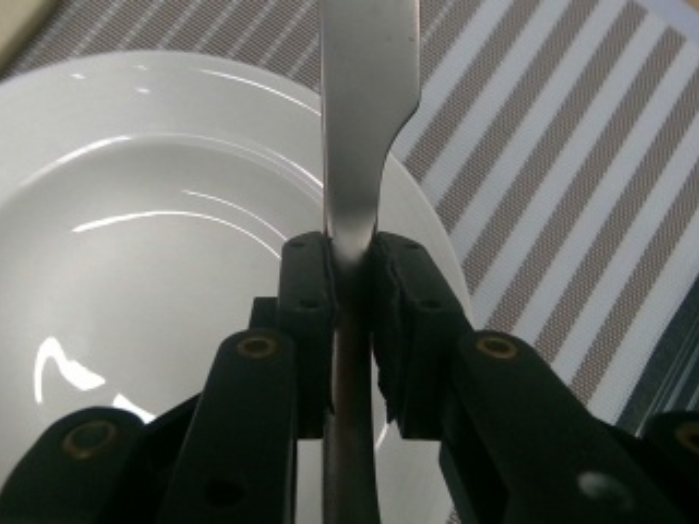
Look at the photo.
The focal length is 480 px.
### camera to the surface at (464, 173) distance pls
Maybe 21.0 centimetres.

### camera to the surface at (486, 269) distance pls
Maybe 20.8 centimetres.

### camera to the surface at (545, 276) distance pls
Maybe 21.2 centimetres.

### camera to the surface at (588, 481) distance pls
Maybe 4.9 centimetres.

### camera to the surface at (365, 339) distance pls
Maybe 9.9 centimetres.

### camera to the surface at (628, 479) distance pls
Maybe 5.0 centimetres.

